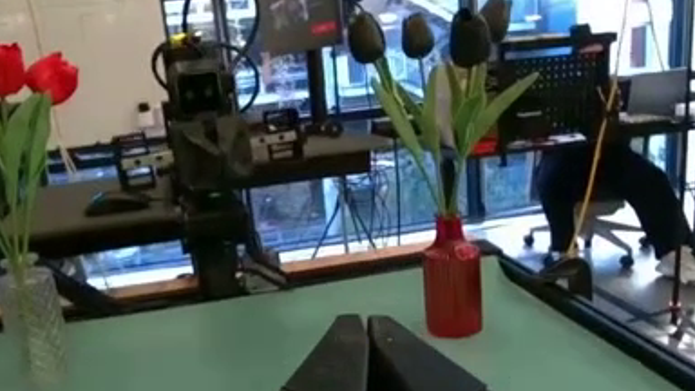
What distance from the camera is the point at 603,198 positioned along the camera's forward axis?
120.78 inches

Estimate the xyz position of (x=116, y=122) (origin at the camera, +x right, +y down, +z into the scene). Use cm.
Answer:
(-127.0, -40.1, 319.6)

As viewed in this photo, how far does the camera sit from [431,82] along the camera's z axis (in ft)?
2.034

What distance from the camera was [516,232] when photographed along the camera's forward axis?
3802mm

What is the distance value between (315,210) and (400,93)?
2.987 m

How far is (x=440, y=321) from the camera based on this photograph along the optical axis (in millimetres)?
607

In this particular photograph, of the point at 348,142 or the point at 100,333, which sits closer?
the point at 100,333

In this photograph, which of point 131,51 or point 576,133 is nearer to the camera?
point 576,133

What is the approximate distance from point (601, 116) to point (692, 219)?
1.159m

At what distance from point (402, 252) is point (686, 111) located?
8.004ft

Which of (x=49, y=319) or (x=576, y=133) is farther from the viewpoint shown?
(x=576, y=133)

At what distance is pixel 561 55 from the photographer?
2.450 metres

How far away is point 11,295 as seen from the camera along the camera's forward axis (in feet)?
1.820

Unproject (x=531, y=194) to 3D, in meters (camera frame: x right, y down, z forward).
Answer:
(1.197, 0.000, 3.907)

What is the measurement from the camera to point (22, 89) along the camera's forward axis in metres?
0.526

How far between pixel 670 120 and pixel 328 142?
209.2cm

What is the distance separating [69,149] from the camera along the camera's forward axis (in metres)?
3.164

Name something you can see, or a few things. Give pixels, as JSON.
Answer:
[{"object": "clear vase", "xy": [29, 321]}]
